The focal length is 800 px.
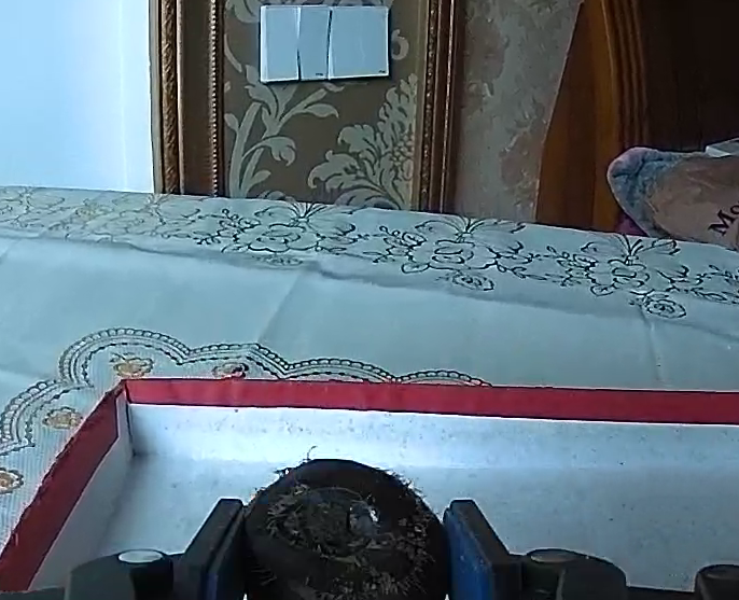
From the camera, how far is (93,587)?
9.0 cm

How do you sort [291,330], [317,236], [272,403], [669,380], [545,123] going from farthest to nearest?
1. [545,123]
2. [317,236]
3. [291,330]
4. [669,380]
5. [272,403]

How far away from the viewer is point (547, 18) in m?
1.190

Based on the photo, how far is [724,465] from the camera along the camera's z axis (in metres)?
0.310

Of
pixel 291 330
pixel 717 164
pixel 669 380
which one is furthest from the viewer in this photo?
pixel 717 164

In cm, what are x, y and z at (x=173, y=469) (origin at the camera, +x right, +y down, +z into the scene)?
(-7.5, 6.5, 30.0)

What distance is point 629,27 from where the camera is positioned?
3.692 feet

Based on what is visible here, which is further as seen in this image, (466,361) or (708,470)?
(466,361)

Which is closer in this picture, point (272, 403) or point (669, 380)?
point (272, 403)

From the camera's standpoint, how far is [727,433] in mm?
307

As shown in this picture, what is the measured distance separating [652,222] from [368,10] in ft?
1.618

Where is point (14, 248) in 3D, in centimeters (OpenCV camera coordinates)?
(-24.2, -3.7, 51.3)

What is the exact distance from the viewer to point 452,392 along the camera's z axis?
30.5cm

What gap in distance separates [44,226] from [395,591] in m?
0.509

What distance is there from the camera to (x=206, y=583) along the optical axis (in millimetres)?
108

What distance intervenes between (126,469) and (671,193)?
37.18 inches

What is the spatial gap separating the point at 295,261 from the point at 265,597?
396 mm

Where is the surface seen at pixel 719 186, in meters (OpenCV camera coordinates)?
(0.485, -0.159, 1.038)

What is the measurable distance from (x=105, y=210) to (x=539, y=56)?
82.4 centimetres

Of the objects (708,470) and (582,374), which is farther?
(582,374)

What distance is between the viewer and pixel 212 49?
854mm

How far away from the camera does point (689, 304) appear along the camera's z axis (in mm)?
483

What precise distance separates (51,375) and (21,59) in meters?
0.565
